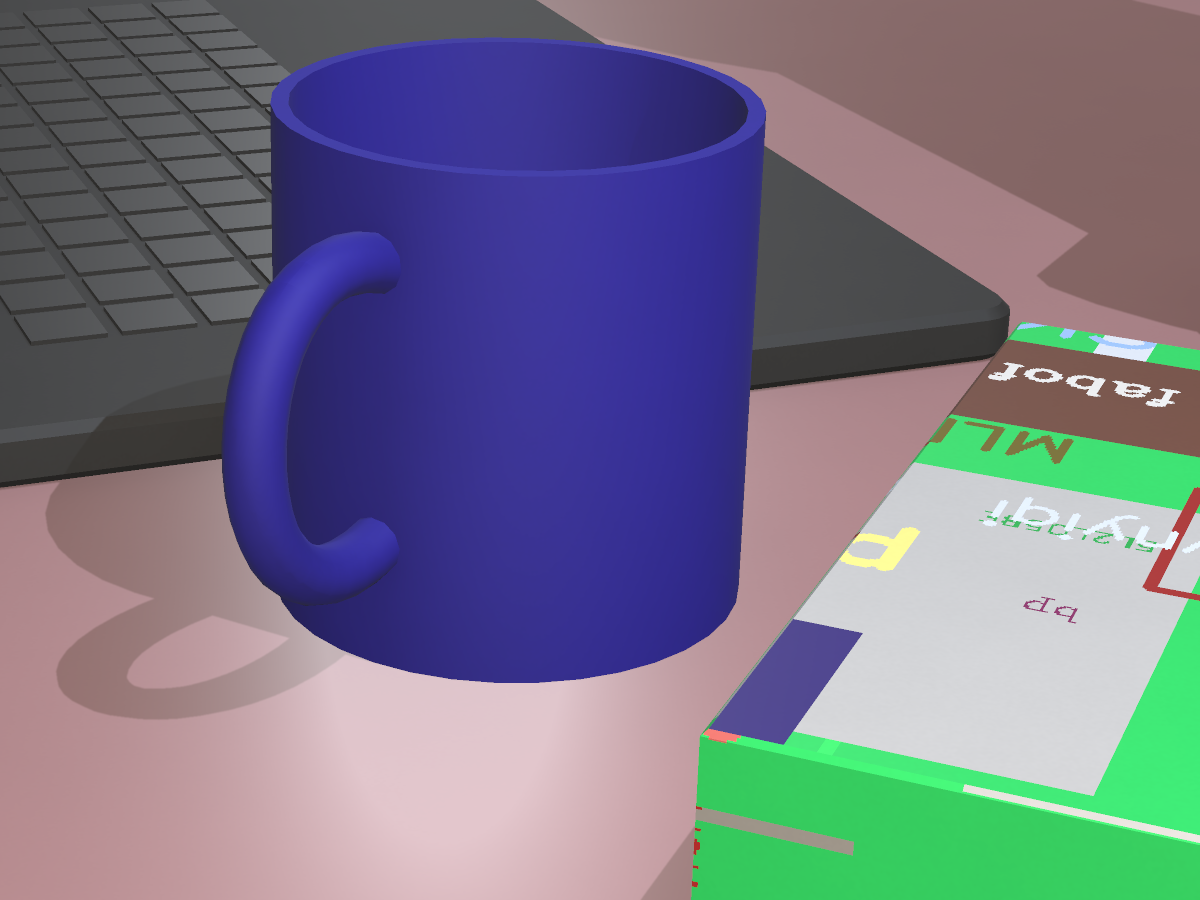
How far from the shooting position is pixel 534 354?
0.457 m

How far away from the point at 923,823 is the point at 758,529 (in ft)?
0.686

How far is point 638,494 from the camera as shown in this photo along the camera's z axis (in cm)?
47.3

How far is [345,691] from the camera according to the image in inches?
18.72

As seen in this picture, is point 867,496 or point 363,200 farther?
point 867,496

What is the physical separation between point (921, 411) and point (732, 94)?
0.407 feet

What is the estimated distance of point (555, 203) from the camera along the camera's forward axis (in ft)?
1.468

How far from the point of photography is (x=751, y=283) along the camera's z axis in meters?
0.485

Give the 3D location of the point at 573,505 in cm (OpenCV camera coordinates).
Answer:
(-0.4, 0.9, 46.9)

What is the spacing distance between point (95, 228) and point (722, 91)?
20.3 centimetres

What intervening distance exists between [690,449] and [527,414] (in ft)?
0.105

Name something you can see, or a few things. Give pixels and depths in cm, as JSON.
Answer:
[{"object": "mug", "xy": [502, 356], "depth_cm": 45.7}]

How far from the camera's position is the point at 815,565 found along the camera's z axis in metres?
0.527

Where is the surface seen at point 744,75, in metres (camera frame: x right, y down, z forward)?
(0.042, -0.110, 0.837)

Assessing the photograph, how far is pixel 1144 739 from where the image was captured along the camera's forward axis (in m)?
0.342

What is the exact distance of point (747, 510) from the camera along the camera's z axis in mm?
549

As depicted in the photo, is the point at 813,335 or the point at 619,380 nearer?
the point at 619,380

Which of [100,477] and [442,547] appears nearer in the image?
[442,547]
